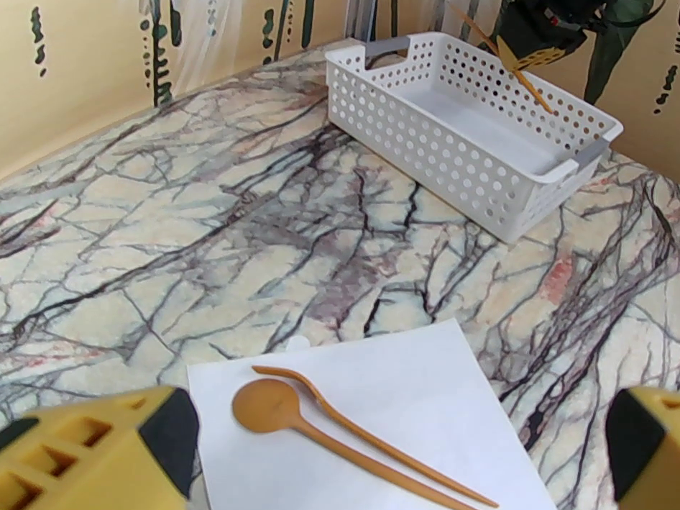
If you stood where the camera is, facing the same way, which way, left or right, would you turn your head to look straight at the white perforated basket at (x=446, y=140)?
right
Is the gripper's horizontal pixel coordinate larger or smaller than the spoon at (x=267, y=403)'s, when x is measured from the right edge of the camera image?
smaller
